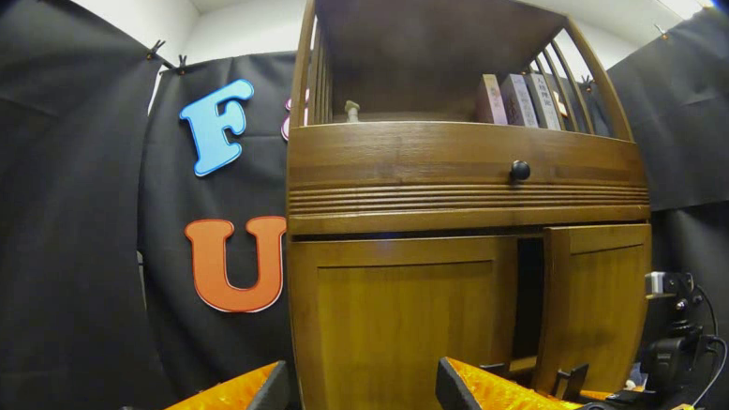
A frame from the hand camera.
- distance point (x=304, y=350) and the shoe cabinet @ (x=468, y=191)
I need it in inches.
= 11.1
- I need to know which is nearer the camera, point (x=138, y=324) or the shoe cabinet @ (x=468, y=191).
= shoe cabinet @ (x=468, y=191)
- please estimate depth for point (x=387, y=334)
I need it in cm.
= 30.9
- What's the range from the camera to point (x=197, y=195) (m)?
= 0.767
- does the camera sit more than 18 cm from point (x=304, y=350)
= Yes.
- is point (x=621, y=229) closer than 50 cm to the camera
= Yes.
